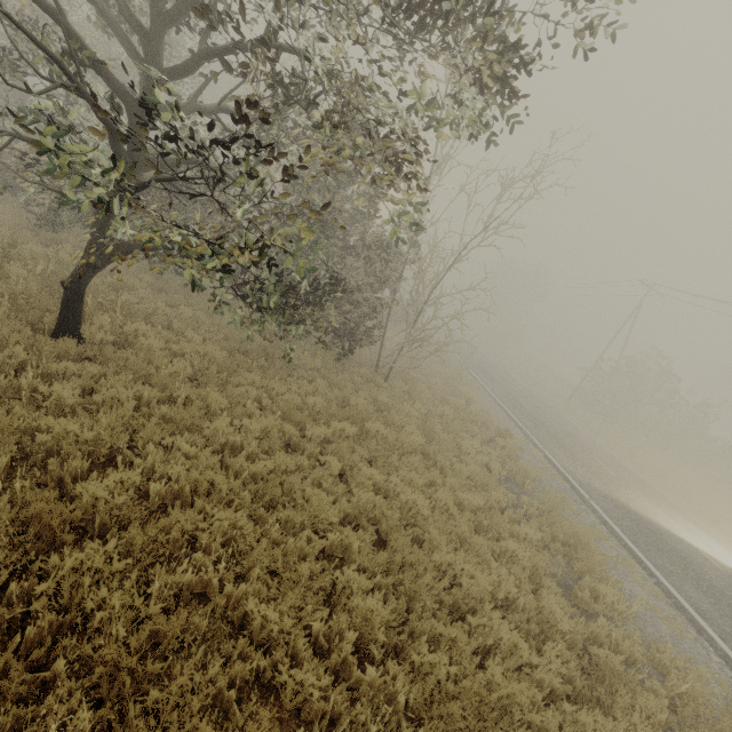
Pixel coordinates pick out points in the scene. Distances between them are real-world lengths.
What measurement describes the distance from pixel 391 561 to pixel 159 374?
5.60 meters

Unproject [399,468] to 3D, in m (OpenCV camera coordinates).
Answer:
(0.76, 2.30, 8.23)

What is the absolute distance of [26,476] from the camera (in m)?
4.49

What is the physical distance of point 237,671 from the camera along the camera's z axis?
3.34 m

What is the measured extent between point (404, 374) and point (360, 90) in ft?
38.2

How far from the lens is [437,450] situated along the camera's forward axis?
10.0 m

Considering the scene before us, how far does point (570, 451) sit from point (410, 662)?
1473 cm

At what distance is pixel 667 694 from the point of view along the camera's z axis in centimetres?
538

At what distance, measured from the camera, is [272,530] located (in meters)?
5.14

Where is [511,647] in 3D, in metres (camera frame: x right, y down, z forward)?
(1.93, 3.73, 4.84)

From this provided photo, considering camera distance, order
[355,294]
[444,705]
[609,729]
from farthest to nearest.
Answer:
1. [355,294]
2. [609,729]
3. [444,705]

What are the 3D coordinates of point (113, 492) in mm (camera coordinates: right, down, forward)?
(-3071, 1539, 4457)

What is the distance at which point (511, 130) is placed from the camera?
536cm

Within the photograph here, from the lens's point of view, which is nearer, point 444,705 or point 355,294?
point 444,705

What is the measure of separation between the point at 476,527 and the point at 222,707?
589 cm

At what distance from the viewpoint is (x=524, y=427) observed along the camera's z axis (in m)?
17.1

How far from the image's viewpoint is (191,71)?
6.20m

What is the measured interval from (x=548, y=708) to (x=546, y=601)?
61.1 inches

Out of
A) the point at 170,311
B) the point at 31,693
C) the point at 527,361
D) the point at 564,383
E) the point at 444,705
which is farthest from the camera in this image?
the point at 527,361

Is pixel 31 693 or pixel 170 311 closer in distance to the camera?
pixel 31 693

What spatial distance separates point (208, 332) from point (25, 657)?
8771 millimetres

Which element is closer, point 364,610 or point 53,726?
point 53,726

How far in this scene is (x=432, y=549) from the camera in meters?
6.14
